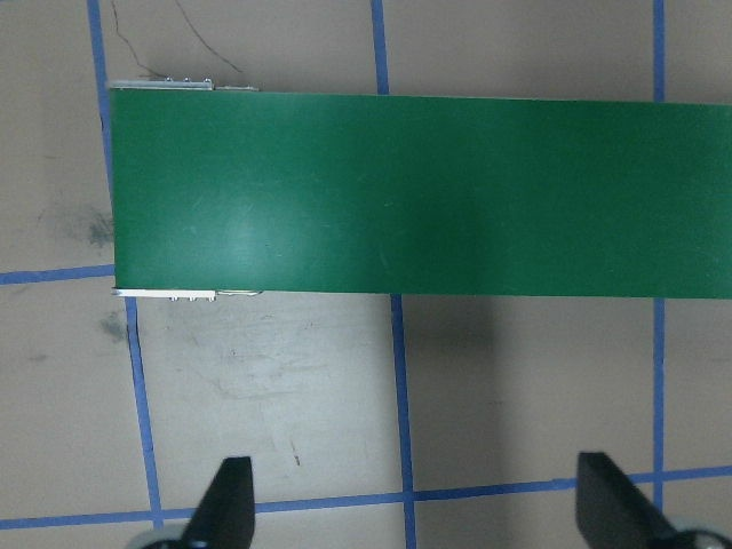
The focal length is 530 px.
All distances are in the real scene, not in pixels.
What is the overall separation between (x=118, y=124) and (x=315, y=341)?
24.1 centimetres

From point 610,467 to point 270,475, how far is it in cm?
42.6

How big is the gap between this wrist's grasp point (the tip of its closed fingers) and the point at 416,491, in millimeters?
379

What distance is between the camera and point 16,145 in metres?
0.464

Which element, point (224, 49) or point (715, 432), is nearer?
point (224, 49)

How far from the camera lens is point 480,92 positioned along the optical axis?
1.525ft

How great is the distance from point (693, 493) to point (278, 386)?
415 millimetres

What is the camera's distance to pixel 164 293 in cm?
40.8

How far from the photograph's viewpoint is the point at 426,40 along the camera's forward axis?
45.9 cm

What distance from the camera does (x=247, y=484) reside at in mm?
141

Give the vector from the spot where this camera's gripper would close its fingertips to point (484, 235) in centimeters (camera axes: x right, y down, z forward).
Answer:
(7.6, -8.8, 25.1)

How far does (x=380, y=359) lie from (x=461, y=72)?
0.267 meters

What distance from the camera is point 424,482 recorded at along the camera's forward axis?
1.660 ft

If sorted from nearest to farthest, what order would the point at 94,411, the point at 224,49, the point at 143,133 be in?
the point at 143,133
the point at 224,49
the point at 94,411

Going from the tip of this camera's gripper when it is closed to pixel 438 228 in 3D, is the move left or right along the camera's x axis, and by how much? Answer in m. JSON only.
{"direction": "right", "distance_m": 0.040}

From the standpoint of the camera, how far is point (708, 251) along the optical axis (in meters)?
0.417

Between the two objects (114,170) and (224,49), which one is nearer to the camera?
(114,170)

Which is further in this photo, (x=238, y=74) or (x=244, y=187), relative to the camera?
(x=238, y=74)

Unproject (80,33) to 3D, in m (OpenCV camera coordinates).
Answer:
(-0.251, -0.207, 0.454)

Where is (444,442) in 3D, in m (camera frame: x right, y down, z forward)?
(0.069, 0.160, 0.502)

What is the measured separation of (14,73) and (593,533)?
0.544 metres

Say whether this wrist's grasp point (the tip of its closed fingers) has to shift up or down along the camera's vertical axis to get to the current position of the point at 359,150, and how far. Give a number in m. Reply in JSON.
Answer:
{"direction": "up", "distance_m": 0.153}

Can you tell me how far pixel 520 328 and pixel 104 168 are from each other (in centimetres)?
40.2

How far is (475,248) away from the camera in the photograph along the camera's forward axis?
412 millimetres

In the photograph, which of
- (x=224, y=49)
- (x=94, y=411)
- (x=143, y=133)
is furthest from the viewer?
(x=94, y=411)

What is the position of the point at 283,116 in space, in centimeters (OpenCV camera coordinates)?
(-6.7, -11.9, 40.1)

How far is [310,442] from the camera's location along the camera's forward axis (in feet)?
1.640
